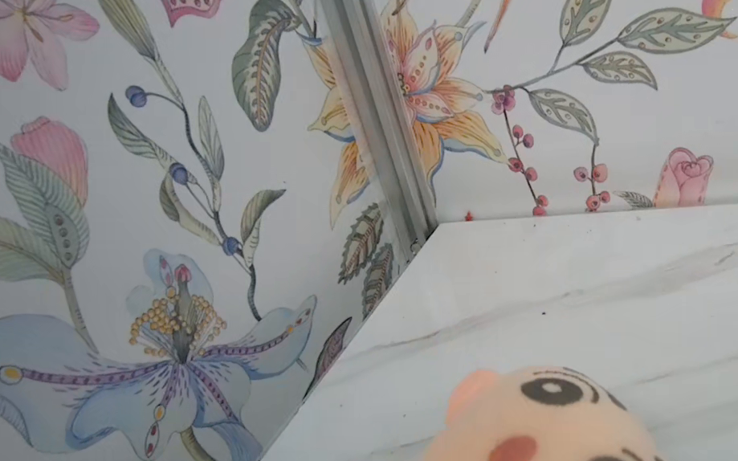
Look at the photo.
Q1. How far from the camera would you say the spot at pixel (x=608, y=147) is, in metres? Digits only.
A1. 0.454

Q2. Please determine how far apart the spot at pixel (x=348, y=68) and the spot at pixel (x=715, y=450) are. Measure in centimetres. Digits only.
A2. 42.4

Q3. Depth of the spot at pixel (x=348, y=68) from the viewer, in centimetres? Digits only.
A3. 52.6

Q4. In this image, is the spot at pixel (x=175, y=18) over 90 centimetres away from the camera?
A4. no

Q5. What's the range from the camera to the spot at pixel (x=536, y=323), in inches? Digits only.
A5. 13.9

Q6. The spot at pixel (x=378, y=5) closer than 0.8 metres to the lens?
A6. yes

